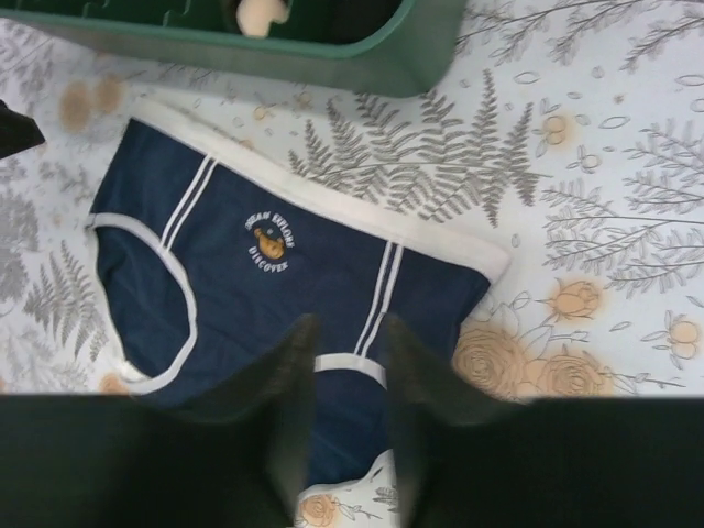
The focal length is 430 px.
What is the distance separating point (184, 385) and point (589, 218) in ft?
0.888

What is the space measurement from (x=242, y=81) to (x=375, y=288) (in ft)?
0.520

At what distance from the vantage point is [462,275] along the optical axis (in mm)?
220

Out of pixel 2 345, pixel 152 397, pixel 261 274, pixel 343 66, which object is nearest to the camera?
pixel 343 66

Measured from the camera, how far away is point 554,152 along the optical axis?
0.666 feet

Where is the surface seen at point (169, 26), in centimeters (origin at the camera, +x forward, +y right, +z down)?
(19.9, -8.5, -11.3)

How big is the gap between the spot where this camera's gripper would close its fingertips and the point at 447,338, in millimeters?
91

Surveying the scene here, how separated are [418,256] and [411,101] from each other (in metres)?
0.083

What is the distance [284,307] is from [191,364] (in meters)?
0.087

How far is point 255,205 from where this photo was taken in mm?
272

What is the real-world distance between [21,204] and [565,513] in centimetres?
47.8

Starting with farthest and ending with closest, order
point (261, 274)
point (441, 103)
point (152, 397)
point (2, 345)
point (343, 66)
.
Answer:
point (2, 345)
point (152, 397)
point (261, 274)
point (441, 103)
point (343, 66)

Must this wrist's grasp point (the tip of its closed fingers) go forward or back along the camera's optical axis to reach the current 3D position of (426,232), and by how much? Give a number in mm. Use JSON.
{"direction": "forward", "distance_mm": 82}

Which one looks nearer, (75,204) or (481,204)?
(481,204)

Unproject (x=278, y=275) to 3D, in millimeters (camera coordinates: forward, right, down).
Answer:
(268, -46, 4)

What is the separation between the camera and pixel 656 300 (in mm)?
189

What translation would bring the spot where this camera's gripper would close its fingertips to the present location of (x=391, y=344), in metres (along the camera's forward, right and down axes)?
(-0.033, 0.012, 0.001)

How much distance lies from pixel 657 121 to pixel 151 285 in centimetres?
31.1

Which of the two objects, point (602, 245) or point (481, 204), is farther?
point (481, 204)

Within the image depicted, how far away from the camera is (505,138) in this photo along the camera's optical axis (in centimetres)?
21.2

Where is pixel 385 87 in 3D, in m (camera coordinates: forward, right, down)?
(0.209, 0.016, -0.088)

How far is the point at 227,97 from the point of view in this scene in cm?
28.2

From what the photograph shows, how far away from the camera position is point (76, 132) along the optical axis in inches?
13.67

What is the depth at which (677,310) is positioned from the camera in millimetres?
186

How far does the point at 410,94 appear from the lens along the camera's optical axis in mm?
223

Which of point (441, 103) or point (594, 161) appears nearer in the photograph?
point (594, 161)

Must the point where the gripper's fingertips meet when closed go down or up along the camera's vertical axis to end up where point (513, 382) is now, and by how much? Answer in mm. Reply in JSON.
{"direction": "down", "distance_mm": 38}
